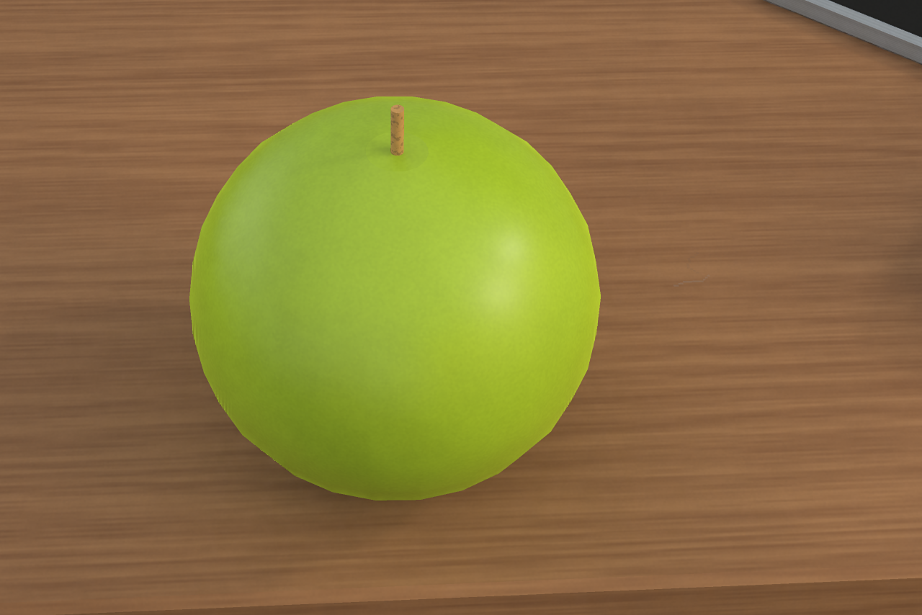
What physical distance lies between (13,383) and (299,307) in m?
0.10

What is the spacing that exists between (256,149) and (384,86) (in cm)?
12.5

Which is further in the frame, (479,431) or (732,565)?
(732,565)

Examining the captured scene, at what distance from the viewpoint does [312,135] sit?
35.3 cm

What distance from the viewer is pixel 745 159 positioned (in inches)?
18.46

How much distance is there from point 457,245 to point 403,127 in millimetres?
25

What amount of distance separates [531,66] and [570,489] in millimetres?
150

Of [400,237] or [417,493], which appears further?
[417,493]

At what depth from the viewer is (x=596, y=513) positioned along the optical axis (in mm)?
382

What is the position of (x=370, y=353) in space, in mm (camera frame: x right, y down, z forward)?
(-17, 8, 332)

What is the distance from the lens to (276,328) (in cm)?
33.7

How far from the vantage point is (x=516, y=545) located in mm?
375

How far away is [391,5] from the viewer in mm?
513

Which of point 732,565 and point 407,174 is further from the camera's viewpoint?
point 732,565

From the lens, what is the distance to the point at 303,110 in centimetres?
47.8

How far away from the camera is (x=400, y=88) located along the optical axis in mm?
486

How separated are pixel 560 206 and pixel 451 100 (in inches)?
5.31

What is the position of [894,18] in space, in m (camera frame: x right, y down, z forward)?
(0.120, -0.080, 0.502)

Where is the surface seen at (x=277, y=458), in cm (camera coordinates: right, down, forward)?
(-3.6, 3.0, 35.7)

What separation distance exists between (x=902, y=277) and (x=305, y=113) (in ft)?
0.52

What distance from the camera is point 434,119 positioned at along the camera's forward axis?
355 millimetres
